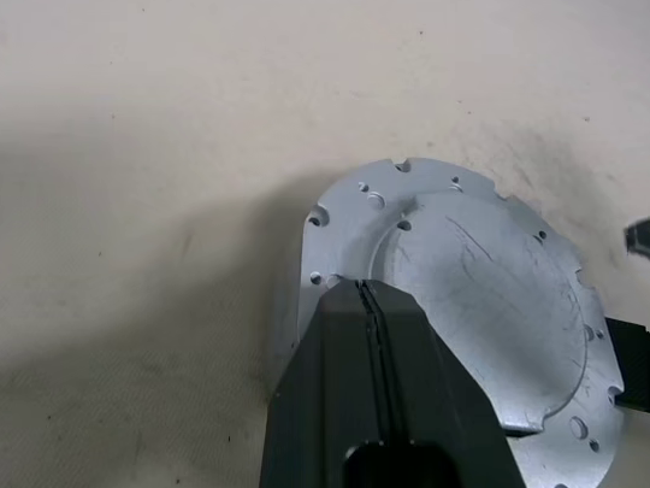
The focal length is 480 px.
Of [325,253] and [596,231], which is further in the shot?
[596,231]

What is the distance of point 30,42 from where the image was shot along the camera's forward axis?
14.5cm

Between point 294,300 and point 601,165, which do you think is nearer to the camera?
point 294,300

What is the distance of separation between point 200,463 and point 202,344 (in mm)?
30

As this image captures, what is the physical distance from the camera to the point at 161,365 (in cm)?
11.8

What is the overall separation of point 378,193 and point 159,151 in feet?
0.232

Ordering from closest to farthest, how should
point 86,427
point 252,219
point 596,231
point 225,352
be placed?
point 86,427, point 225,352, point 252,219, point 596,231

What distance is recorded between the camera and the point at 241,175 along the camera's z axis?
155 millimetres

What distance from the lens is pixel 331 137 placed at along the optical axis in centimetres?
18.1

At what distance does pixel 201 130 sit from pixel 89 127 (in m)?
0.034

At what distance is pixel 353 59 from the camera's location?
0.209 m

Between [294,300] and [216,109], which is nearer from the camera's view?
[294,300]

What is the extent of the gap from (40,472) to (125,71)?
0.120 m

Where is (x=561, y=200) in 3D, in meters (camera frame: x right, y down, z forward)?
(0.116, -0.021, 0.232)

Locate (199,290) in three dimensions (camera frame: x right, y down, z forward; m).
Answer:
(-0.035, 0.013, 0.131)

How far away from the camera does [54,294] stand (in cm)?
11.5

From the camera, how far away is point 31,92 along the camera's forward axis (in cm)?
13.7

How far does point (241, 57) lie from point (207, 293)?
9.7 centimetres

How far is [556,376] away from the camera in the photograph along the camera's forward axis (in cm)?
11.3

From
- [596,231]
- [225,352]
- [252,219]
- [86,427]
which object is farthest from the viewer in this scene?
[596,231]

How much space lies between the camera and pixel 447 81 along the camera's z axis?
0.236 meters

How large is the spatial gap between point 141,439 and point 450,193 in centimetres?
9.9

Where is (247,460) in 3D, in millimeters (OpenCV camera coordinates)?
(-19, 54, 116)
